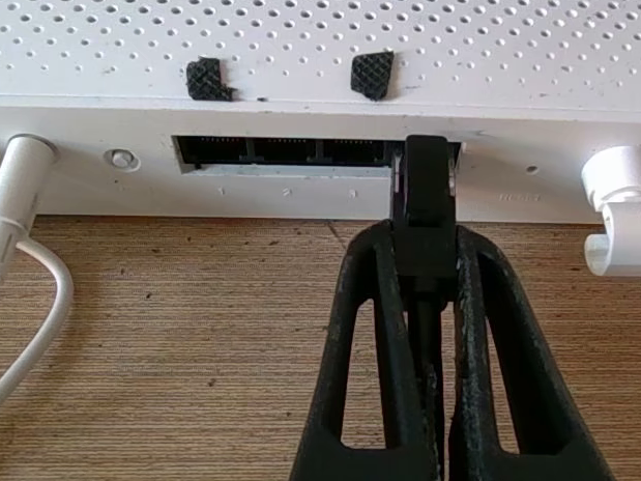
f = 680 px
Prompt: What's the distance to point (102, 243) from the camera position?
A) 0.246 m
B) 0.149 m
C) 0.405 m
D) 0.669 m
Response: B

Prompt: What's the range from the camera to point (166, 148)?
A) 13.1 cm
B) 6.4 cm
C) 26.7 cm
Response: A

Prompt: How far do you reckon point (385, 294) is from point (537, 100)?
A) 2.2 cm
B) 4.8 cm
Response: B

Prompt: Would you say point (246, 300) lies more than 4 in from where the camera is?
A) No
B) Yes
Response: B

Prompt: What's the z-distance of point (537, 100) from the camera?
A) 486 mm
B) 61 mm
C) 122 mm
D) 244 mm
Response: C

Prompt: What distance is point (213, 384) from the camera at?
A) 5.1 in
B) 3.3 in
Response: A

